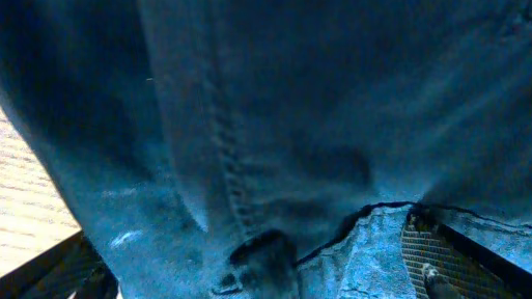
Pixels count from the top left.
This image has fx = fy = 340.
How far are the tips of the gripper jaws from the garment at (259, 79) in m?
=> That's about 0.045 m.
